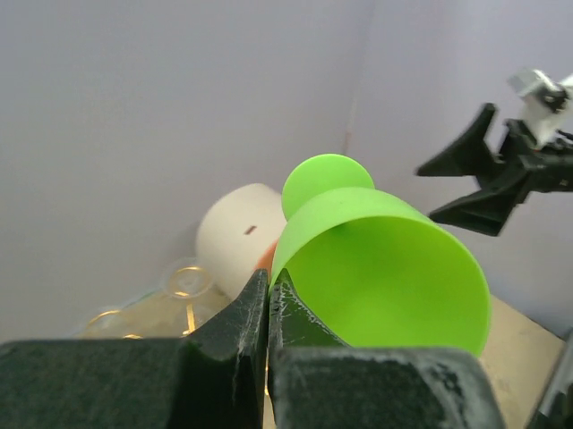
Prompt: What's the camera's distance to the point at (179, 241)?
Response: approx. 800 mm

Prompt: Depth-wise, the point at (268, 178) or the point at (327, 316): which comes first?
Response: the point at (327, 316)

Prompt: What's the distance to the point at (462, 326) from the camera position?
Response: approx. 143 mm

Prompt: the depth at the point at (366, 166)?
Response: approx. 1076 mm

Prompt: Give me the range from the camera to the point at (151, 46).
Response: approx. 550 mm

